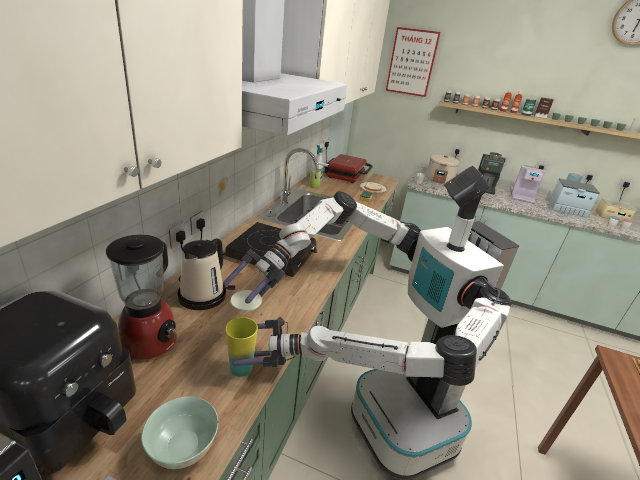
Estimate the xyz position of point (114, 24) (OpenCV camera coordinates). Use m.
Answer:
(-0.378, -0.396, 0.693)

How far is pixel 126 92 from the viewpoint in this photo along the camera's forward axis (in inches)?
29.79

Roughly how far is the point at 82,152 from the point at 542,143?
3.33 meters

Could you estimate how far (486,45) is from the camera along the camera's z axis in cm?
292.5

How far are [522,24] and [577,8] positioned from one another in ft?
1.12

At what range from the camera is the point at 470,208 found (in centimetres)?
136.1

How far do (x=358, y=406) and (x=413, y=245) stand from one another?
3.076 ft

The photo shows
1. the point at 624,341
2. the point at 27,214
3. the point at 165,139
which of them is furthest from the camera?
the point at 624,341

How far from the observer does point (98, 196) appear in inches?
29.90

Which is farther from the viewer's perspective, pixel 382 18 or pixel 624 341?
pixel 624 341

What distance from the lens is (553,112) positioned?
295.6 cm

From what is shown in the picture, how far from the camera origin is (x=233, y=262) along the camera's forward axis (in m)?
1.70

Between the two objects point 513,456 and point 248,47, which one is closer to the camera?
point 248,47

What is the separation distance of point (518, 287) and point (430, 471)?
5.789ft

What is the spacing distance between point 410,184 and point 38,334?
8.718 ft

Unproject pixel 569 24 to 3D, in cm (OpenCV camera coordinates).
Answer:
(178.5, -154.2, 269.9)

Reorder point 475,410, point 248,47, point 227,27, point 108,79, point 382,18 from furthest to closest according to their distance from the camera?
point 382,18 > point 475,410 > point 248,47 > point 227,27 > point 108,79

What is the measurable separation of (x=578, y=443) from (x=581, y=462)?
0.12 metres

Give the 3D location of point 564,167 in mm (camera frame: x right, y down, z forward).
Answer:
(2002, -594, 3089)

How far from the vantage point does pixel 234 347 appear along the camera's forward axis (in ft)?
3.56

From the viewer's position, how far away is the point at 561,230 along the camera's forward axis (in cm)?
277.1

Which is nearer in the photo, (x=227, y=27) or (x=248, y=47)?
(x=227, y=27)

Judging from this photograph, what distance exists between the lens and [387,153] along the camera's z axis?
3.55 m
